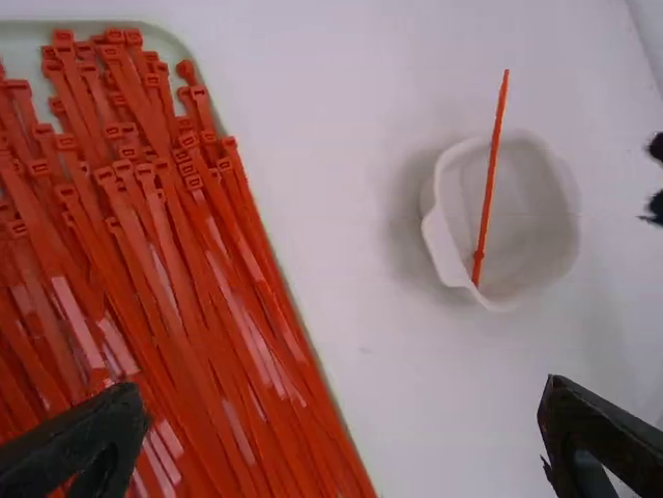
What's the remaining forward stroke to the white bowl @ (x=544, y=219)?
A) 324 millimetres
B) 190 millimetres
A)
The white bowl @ (x=544, y=219) sits on which side of the fingers, left or right?
A) right
B) left
A)
